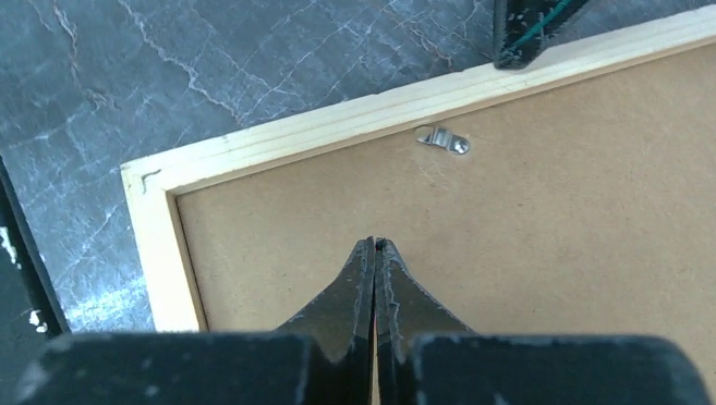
[request] Please compute the straight-line distance between the point at (525,3) and the point at (262,46). [millimetres] Roughly is fine.
[reply] about 111 millimetres
[request] Please compute the straight-line distance between the point at (192,131) and the point at (395,113). [millimetres] Roughly is fine.
[reply] about 85 millimetres
[request] Please compute the straight-line distance between the point at (106,108) and the point at (677,39). [millimetres] Roughly is fine.
[reply] about 246 millimetres
[request] How far away from the viewer does the point at (525,3) sit? [millimetres] Roughly is fine.
[reply] about 167 millimetres
[request] What depth would a depth sensor at the camera report for the point at (106,108)? [millimetres] Roughly is fine.
[reply] about 199 millimetres
